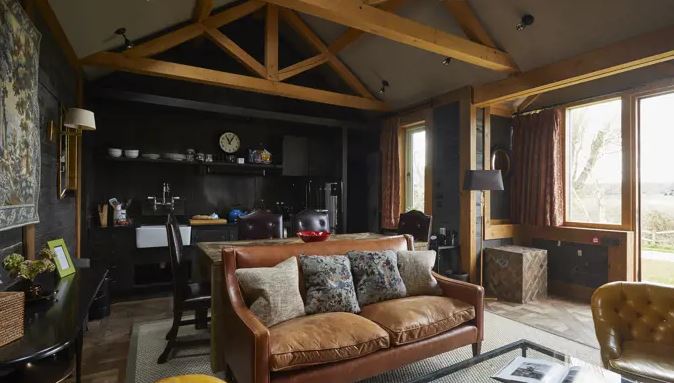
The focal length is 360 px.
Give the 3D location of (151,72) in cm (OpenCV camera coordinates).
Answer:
(-209, -134, 403)

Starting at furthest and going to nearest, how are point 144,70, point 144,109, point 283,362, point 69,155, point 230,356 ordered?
1. point 144,109
2. point 144,70
3. point 69,155
4. point 230,356
5. point 283,362

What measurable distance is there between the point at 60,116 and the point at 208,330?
7.37ft

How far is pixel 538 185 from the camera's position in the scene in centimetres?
459

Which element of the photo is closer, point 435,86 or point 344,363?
point 344,363

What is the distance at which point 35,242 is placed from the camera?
2.41 meters

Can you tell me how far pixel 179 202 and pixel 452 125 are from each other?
394 centimetres

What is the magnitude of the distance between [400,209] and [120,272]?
3887 mm

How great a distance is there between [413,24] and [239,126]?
10.6ft

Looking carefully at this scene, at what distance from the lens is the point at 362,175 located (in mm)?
6492

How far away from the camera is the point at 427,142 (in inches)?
202

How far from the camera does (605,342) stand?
201cm

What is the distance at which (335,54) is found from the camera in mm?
5434

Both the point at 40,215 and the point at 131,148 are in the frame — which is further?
the point at 131,148

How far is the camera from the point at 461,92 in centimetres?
460

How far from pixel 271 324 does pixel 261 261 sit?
444 mm

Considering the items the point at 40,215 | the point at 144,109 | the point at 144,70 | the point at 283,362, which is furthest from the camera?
the point at 144,109

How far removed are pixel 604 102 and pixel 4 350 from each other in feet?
17.7

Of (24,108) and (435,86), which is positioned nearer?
(24,108)

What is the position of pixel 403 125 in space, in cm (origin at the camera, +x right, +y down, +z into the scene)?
(105, -104, 563)

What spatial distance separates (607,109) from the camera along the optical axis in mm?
4141

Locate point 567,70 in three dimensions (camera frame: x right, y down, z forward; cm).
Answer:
(229, -120, 356)

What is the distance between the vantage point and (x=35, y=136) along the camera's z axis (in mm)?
2303
